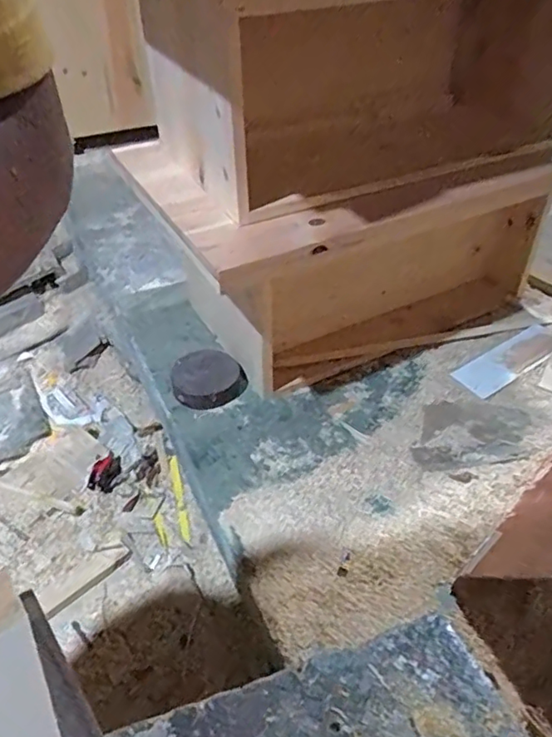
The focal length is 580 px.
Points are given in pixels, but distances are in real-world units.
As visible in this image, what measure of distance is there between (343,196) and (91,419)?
1.013 meters

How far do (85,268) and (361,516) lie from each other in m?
1.276

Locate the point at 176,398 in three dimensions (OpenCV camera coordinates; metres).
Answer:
(-0.201, 0.061, 1.178)

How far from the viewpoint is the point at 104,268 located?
5.421 ft

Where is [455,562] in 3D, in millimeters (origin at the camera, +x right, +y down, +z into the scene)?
(268, 290, 871)

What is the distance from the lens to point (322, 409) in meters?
1.151

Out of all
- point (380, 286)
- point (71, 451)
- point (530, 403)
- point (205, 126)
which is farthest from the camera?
point (71, 451)

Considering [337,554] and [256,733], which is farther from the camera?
[337,554]

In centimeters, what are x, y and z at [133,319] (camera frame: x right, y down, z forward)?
(-35.5, -12.3, 145.1)

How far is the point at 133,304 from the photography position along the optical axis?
4.917 feet

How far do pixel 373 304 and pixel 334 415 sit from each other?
1.282ft

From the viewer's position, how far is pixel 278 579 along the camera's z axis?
874 millimetres

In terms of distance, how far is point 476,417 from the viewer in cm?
108.3

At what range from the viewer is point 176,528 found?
1324 millimetres

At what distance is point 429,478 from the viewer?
39.24 inches

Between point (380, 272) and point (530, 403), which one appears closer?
point (530, 403)

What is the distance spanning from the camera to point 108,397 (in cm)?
166.0

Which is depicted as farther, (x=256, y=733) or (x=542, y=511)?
(x=542, y=511)

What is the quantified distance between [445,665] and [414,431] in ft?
2.242

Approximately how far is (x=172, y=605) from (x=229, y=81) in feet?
3.185

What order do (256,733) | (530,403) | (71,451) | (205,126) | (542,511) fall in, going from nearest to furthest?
(256,733), (542,511), (205,126), (530,403), (71,451)

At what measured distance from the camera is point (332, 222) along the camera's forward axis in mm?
946

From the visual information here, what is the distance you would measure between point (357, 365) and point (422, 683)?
2.836ft
